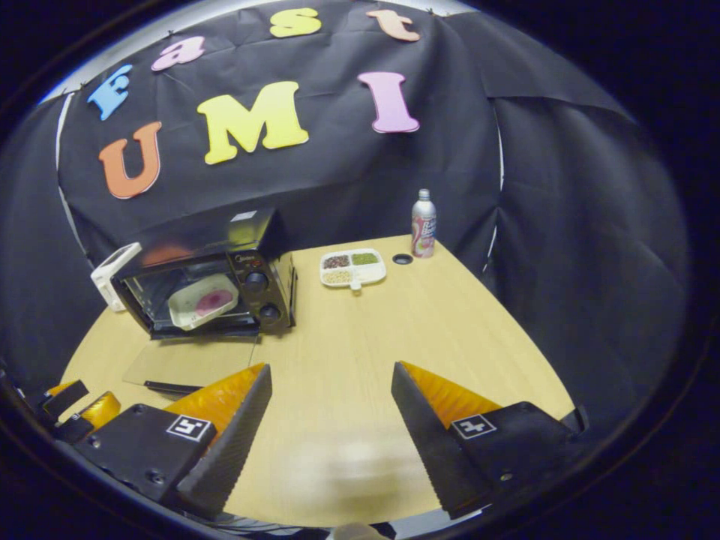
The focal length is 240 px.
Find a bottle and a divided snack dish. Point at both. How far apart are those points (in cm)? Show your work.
Bottle: at (424, 208), depth ~ 55.3 cm
Divided snack dish: at (353, 267), depth ~ 59.3 cm
Offset across the image ~ 24.6 cm
Depth offset = 59.3 - 55.3 = 4.0 cm
Total distance = sqrt(offset across the image**2 + depth offset**2) = sqrt(24.6**2 + 4.0**2) = 24.9 cm
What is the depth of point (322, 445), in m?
0.235
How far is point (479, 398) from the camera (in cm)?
8.5
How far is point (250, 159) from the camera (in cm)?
66.6
